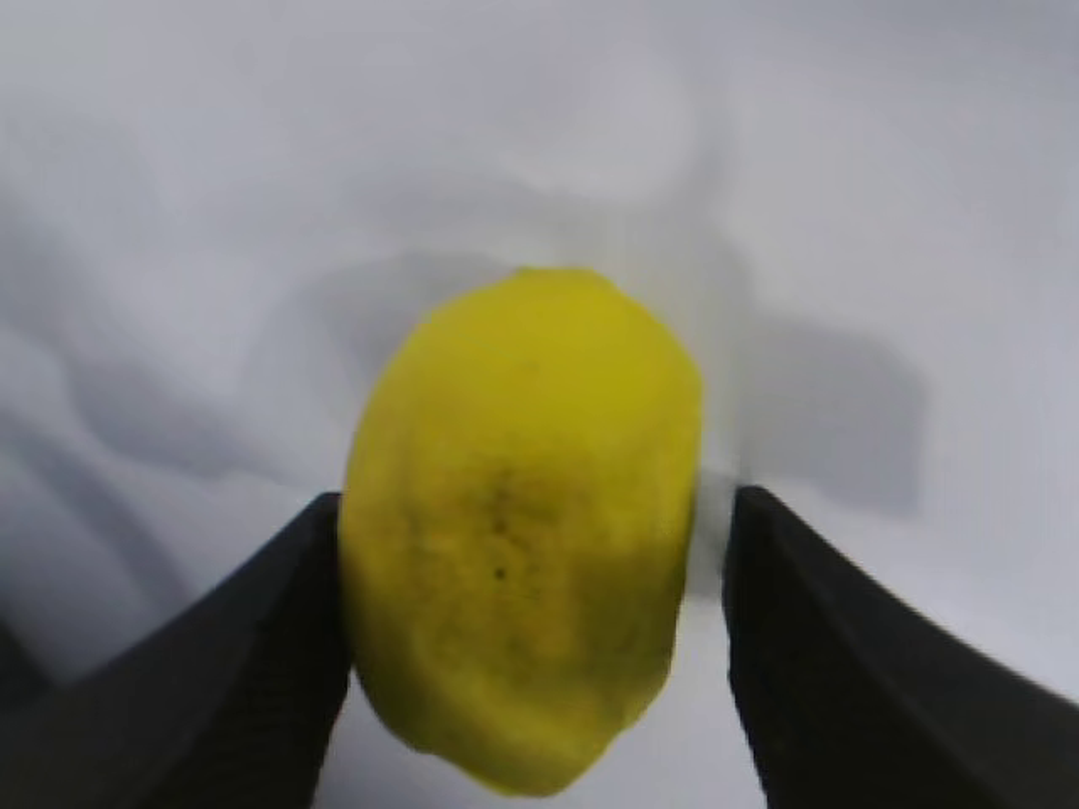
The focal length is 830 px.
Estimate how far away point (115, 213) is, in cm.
13.6
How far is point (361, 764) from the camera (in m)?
0.16
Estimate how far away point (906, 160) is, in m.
0.10
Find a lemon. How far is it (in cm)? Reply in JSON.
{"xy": [525, 521], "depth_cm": 8.7}
